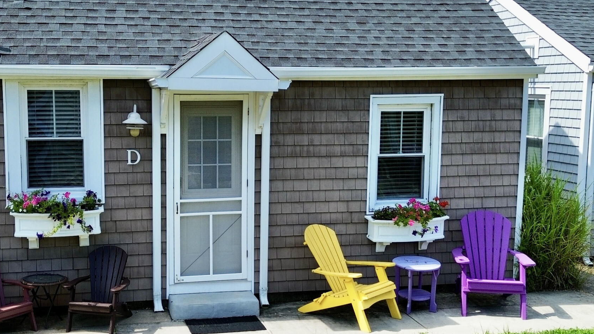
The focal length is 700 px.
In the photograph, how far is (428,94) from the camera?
792 centimetres

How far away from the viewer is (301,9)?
329 inches

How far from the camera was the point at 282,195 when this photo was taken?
7599 mm

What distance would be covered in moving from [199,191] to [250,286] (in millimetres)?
1177

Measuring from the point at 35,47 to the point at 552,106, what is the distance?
24.8 feet

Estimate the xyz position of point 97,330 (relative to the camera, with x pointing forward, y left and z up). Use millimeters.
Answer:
(6598, 1922, -1581)

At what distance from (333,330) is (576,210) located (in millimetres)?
3654

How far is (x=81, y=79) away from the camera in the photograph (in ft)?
22.5

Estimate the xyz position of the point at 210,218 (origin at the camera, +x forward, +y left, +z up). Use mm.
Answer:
(7476, 925, -553)

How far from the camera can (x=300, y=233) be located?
7.72 m

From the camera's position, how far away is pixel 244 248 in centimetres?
758

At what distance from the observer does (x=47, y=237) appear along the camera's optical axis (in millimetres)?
6707

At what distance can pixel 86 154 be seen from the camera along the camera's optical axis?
6.95 m

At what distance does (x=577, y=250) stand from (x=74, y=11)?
648 centimetres

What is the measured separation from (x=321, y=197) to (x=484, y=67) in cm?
225

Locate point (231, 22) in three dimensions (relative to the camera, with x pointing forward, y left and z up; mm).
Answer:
(7879, 741, 1629)

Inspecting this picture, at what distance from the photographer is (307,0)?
8521 mm

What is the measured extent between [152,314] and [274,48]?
311 cm
